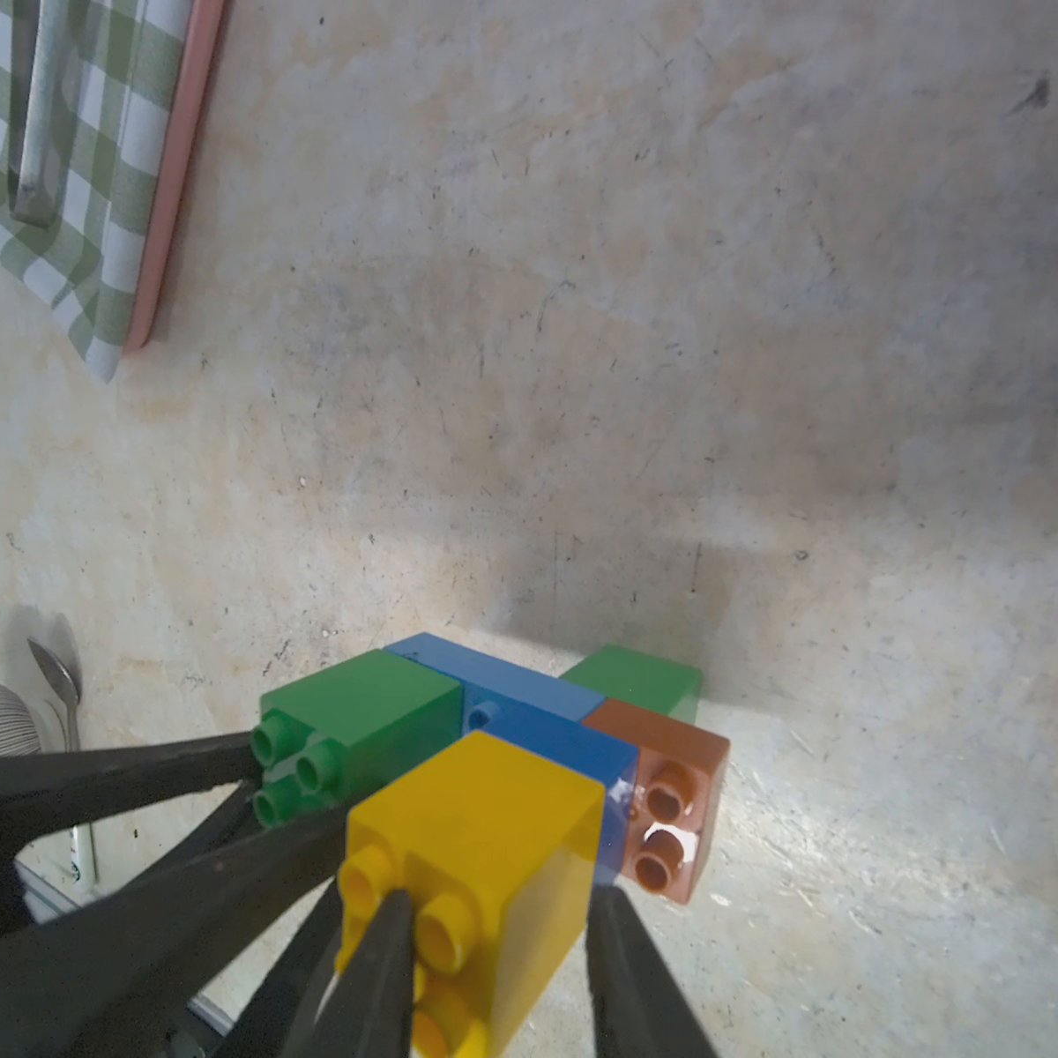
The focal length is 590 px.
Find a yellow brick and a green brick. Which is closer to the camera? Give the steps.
Yellow brick: at (478, 831), depth ≈ 9.2 cm
Green brick: at (372, 714), depth ≈ 12.5 cm
Compare the depths: 9.2 < 12.5
Answer: yellow brick
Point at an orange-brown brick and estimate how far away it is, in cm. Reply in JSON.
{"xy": [683, 755], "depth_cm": 12.1}
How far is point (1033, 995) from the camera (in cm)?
14.9
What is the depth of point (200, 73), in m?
0.25
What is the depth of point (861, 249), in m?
0.15
